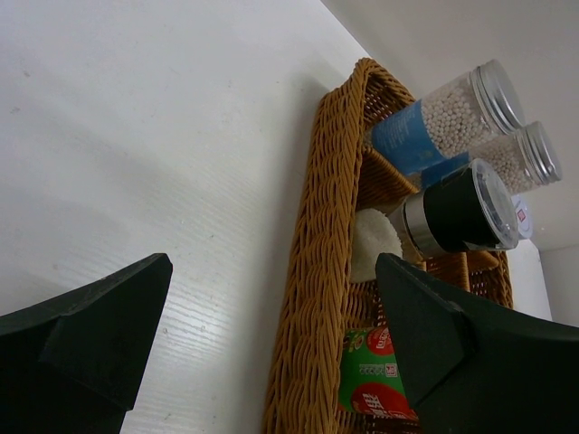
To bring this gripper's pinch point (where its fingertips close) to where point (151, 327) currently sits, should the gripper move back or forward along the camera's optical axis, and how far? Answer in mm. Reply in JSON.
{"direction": "back", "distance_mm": 19}

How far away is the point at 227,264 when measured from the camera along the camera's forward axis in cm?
24.6

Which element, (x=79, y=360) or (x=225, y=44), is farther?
(x=225, y=44)

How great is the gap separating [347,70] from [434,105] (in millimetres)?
187

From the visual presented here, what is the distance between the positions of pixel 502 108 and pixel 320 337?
0.689 ft

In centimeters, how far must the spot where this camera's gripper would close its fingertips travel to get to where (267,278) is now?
11.8

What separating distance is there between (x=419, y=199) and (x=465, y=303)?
0.172 metres

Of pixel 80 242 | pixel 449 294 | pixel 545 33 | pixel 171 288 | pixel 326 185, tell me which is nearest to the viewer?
pixel 449 294

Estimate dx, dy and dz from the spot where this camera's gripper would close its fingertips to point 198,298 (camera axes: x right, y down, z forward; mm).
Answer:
(-49, 32, 75)

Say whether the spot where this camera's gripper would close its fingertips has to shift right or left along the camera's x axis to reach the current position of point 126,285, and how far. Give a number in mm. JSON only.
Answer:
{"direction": "left", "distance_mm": 44}

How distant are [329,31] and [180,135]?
0.292m

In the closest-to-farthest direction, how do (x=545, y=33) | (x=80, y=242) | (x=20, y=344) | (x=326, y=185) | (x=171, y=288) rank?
(x=20, y=344) < (x=80, y=242) < (x=171, y=288) < (x=326, y=185) < (x=545, y=33)

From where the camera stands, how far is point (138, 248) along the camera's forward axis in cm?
20.9

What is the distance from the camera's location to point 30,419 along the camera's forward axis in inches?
2.85

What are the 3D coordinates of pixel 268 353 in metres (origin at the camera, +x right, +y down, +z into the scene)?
(-0.010, 0.092, 0.247)

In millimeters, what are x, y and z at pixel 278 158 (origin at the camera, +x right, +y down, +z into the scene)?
(-4, -56, 310)

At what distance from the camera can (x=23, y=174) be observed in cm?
18.1

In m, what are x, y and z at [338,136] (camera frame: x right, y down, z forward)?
(0.048, -0.074, 0.305)

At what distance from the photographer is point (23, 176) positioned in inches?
7.10

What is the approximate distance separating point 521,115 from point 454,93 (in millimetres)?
56

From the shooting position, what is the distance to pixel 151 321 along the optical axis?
13.0 centimetres

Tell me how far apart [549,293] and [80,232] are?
95.3 cm

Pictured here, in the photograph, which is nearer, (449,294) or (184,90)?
(449,294)

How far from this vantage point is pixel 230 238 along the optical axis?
25.3 cm

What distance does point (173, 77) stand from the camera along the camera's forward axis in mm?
261

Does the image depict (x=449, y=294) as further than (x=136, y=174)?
No

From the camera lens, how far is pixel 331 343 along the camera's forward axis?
20.4 centimetres
